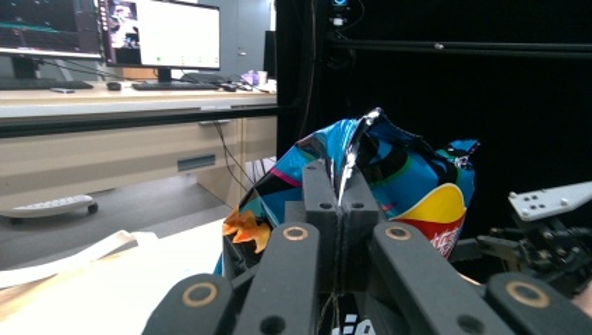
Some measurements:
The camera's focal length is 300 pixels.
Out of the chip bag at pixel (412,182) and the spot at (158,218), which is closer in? the chip bag at pixel (412,182)
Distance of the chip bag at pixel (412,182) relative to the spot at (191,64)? 187 centimetres
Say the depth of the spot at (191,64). 178 centimetres
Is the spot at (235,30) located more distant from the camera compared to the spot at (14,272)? yes
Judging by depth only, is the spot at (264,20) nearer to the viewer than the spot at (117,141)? no
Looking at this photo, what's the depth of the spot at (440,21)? 114 centimetres
